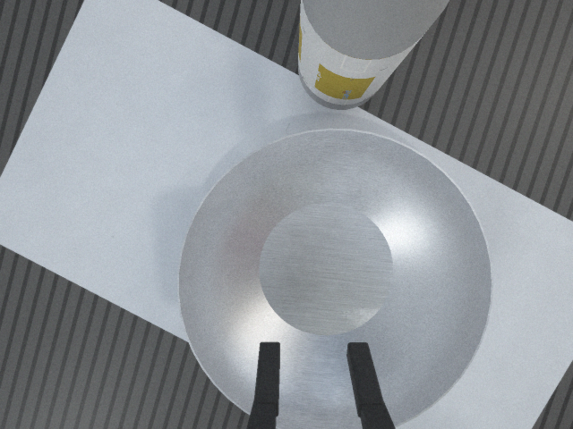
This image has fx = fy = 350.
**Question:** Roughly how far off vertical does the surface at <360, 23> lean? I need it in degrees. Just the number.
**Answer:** 30

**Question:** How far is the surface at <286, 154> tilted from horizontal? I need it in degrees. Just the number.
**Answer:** 57

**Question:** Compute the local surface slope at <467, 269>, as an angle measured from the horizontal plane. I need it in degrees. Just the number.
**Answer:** 58

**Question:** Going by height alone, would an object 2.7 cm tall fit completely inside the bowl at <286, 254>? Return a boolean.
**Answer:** True

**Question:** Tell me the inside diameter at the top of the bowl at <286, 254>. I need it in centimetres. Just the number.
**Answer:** 18.6

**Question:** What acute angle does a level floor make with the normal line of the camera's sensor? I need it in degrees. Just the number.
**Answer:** 87

